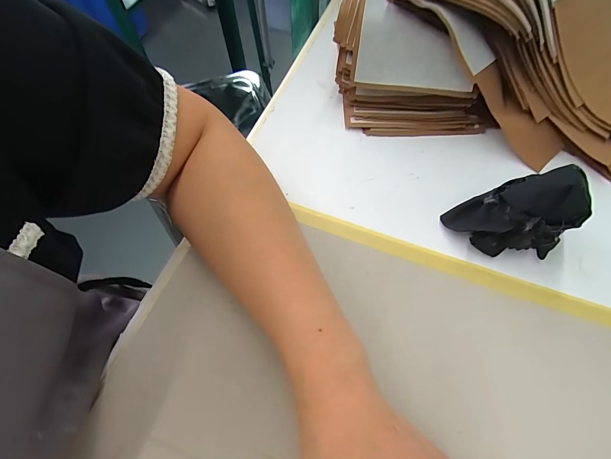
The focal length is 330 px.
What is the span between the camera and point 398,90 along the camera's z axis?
327mm

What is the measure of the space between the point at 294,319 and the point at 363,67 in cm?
26.1

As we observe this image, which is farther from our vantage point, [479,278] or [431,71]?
[431,71]

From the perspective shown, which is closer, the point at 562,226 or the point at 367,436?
the point at 367,436

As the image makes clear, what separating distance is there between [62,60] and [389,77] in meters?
0.27

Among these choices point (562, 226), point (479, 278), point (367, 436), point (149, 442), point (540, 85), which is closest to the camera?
point (367, 436)

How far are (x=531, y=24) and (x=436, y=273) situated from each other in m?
0.23

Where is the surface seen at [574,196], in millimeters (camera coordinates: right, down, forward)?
(180, -22, 223)

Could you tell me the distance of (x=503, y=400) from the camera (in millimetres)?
224

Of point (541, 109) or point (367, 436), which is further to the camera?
point (541, 109)

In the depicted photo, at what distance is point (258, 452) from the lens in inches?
8.14

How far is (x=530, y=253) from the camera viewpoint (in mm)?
267

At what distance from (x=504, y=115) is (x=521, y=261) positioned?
5.61 inches

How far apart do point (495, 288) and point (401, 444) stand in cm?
14.3

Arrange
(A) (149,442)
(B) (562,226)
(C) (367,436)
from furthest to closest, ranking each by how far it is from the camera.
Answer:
(B) (562,226)
(A) (149,442)
(C) (367,436)

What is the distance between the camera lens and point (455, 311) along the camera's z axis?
24.7 centimetres

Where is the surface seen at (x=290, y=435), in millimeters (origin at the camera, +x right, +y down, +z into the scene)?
(-9, 131, 211)

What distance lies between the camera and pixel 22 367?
150 millimetres

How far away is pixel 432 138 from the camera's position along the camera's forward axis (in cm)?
33.6

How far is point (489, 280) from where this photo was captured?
25.9 centimetres

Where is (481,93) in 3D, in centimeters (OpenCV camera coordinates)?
(16.5, -12.7, 31.1)

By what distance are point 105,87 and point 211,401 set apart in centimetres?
20.3

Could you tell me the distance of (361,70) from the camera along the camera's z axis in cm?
33.2
